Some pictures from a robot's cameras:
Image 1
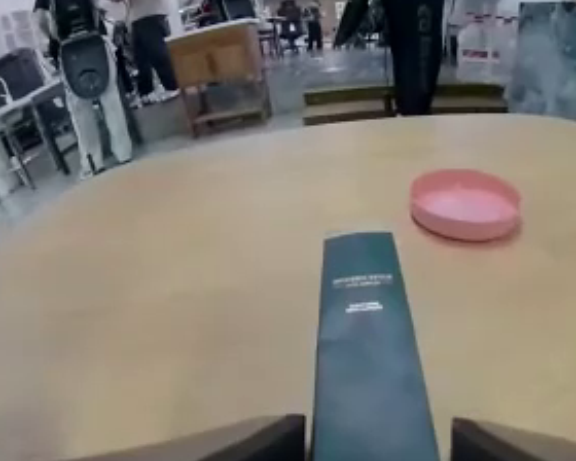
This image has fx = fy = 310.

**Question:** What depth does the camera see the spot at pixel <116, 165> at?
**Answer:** 241.3 cm, roughly.

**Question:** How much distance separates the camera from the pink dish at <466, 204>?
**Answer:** About 20.2 cm from the camera.

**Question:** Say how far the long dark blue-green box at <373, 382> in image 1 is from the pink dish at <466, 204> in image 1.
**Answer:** I get 15.9 cm.

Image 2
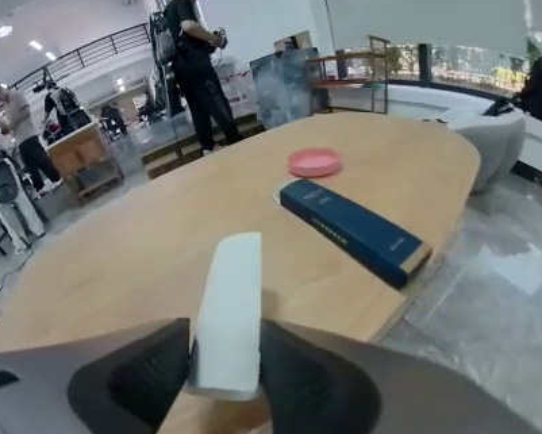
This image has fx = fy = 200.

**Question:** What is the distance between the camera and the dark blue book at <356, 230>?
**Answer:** Maybe 18.2 cm.

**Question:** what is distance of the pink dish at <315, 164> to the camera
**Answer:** I'd say 32.8 cm.

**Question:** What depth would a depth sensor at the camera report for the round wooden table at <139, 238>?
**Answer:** Looks like 25.3 cm.

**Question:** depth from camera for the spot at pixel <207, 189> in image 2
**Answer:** Roughly 33.6 cm from the viewpoint.

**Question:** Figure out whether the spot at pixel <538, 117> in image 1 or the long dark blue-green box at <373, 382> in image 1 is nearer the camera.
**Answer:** the long dark blue-green box at <373, 382> in image 1

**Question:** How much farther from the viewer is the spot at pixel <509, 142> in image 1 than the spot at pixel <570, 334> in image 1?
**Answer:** I'd say 20.7 cm.

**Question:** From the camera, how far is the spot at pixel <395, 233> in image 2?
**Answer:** Somewhere near 17.2 cm.

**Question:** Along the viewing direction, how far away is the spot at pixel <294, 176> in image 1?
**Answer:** About 31.8 cm from the camera.

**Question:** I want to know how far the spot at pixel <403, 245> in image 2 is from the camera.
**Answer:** It's 16.0 cm away.

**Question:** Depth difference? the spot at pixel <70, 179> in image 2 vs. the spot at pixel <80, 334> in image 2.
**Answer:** Just about 145.8 cm.

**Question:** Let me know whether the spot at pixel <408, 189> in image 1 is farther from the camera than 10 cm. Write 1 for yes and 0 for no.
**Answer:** 1

